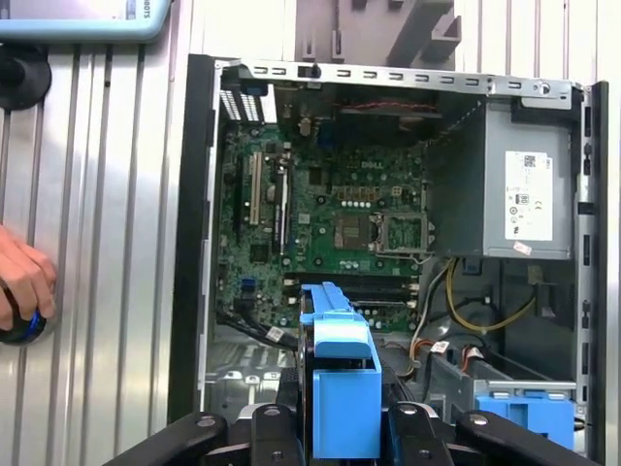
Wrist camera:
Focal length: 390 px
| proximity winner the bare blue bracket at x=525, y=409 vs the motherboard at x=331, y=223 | bare blue bracket |
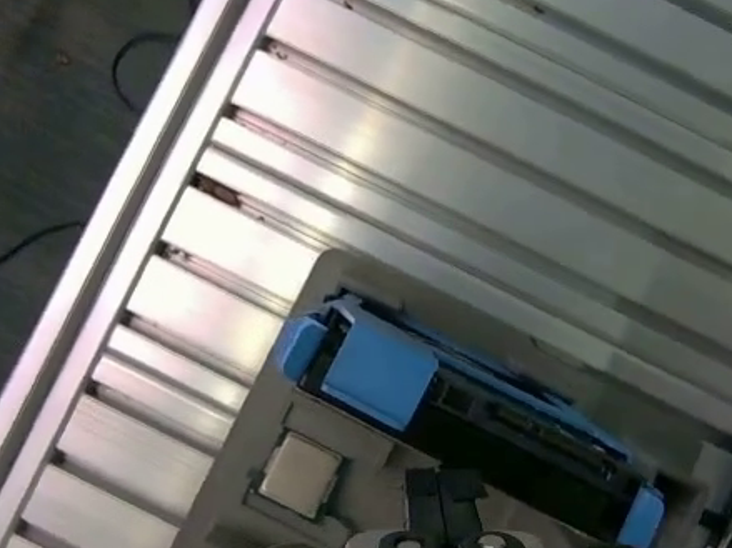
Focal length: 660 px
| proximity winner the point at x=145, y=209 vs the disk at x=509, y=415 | disk at x=509, y=415 |
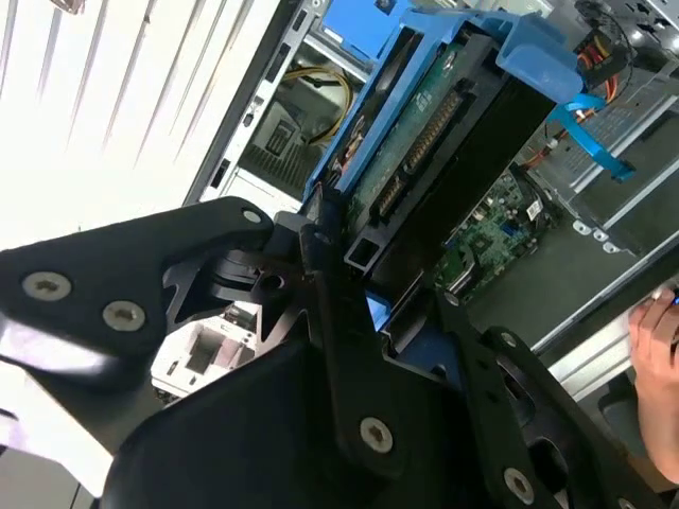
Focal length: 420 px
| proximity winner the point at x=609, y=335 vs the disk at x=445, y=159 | disk at x=445, y=159 |
